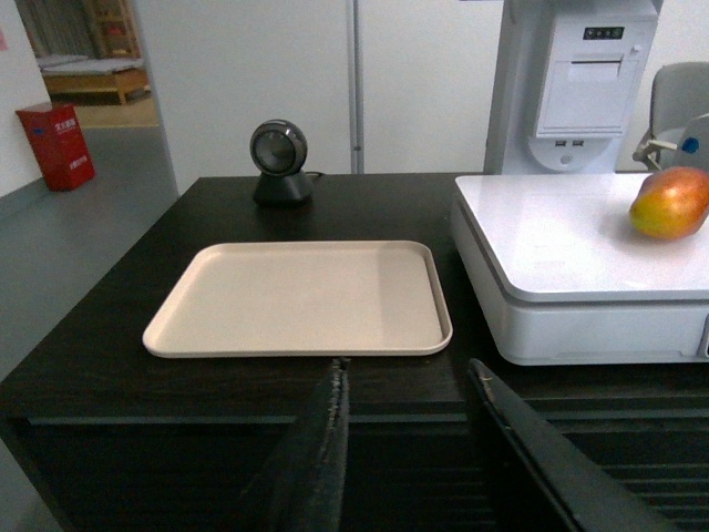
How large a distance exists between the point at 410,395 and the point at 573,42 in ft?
1.56

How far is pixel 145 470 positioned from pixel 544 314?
0.39 metres

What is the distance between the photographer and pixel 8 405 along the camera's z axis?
0.39 metres

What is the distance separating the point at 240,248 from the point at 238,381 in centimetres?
25.3

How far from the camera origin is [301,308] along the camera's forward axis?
0.49 m

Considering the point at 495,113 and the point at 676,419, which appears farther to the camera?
the point at 495,113

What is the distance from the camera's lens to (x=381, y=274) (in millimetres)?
545

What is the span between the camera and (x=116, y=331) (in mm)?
465

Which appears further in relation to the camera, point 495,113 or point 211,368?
point 495,113

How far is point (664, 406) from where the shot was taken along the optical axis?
1.214 ft

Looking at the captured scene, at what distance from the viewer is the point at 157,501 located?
1.426 feet

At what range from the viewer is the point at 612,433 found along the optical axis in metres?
0.38

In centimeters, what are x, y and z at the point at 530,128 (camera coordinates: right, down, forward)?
(22.6, -20.5, 61.0)

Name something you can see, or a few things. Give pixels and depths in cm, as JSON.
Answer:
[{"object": "mango", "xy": [670, 202], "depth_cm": 39.2}]

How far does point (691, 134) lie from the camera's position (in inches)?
25.53

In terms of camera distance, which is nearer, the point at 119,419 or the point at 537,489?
the point at 537,489

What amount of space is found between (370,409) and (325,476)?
310 millimetres

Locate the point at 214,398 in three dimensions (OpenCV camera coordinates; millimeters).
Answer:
(-131, 106, 383)
